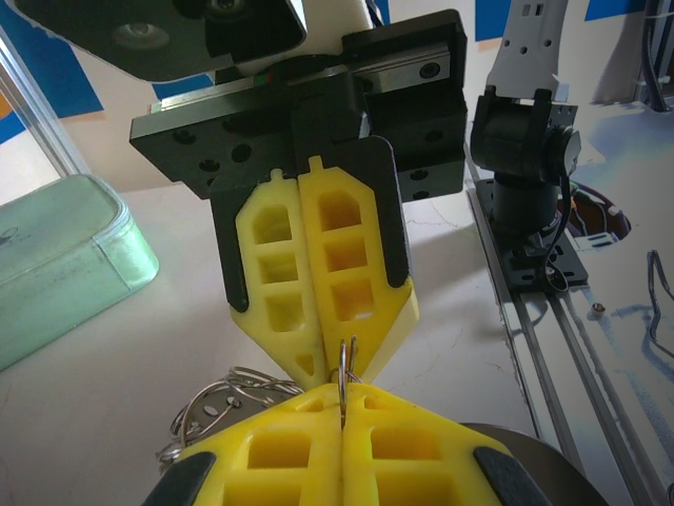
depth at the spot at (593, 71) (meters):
0.63
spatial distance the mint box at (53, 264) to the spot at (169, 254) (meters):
0.14
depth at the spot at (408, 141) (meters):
0.14
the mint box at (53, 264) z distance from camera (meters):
0.43
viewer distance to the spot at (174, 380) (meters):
0.38
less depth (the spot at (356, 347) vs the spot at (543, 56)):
spot at (356, 347)
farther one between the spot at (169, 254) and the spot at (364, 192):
spot at (169, 254)
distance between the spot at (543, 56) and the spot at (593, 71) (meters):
0.40
